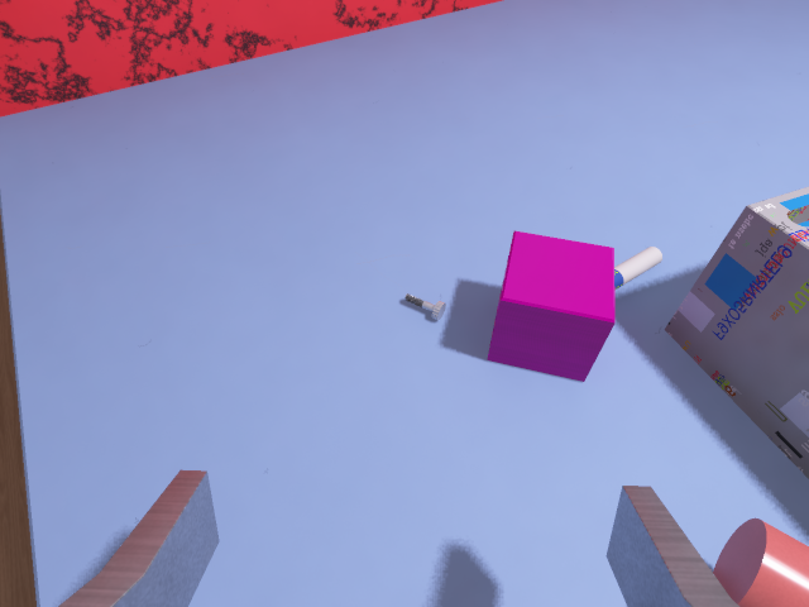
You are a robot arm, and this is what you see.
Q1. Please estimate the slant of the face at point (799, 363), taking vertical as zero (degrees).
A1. 0°

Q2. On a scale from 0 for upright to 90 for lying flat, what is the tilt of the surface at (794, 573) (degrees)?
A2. 85°

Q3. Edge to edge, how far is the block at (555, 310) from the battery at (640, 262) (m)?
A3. 0.013 meters

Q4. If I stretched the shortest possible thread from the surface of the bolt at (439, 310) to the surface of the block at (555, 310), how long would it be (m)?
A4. 0.025 meters

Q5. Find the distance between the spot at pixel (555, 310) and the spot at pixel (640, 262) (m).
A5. 0.096 meters

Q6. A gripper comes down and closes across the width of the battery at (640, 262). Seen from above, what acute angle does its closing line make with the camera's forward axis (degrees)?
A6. 33°

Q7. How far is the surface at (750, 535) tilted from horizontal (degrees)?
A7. 90°

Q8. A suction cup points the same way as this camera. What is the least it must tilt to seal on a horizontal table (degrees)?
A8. 41°

